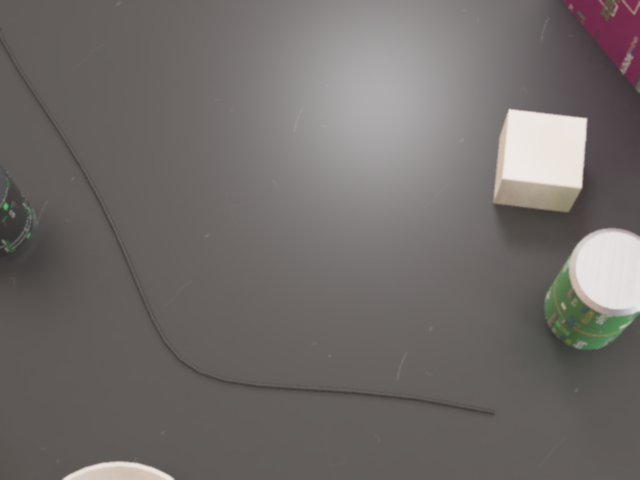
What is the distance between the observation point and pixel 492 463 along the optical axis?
0.994m

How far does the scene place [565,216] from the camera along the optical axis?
1053mm

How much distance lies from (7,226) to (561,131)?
1.460ft

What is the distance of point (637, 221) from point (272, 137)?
0.314 m

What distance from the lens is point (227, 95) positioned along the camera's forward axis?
1.089m

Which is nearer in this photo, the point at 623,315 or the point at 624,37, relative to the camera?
the point at 623,315

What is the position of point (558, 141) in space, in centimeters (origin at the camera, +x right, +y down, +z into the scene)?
(19.0, -7.9, 100.8)

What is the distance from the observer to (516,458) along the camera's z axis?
0.995 metres

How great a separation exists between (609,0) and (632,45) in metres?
0.043

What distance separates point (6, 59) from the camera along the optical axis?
110.2cm

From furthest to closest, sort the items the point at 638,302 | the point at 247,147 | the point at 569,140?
the point at 247,147
the point at 569,140
the point at 638,302

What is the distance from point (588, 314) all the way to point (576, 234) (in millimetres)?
139

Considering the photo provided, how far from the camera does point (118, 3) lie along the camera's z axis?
3.663ft

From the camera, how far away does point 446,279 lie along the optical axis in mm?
1038

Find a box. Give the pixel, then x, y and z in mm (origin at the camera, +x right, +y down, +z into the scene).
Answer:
(540, 160), at (175, -63, 1003)

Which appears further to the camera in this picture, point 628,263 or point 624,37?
point 624,37

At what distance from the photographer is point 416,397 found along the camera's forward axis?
1006mm

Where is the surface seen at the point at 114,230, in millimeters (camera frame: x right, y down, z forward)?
(-171, -8, 1050)
